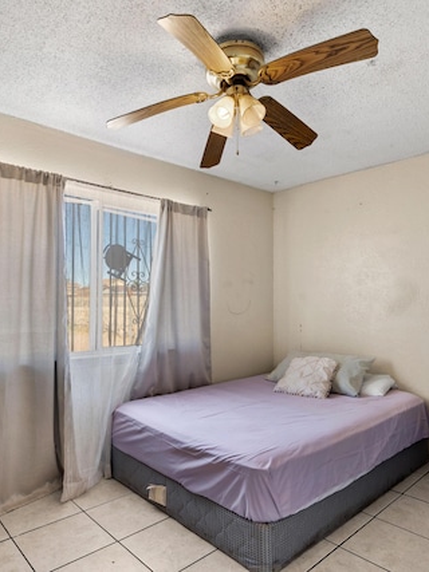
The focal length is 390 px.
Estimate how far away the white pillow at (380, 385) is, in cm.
311.7
